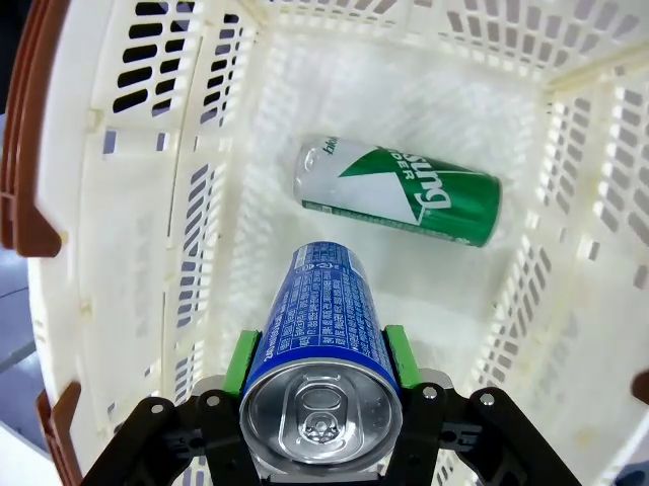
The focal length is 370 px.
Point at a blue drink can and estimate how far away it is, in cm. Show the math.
Location: (325, 324)
Endpoints: (254, 356), (388, 356)
Apparent size = 388 − 254 = 134 px
Physical size ≈ 4.4 cm
Depth = focal length × physical size / apparent size = 370 × 4.4 / 134 = 12.1 cm
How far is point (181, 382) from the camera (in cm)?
27.2
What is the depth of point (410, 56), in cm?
24.5
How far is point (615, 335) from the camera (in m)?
0.124
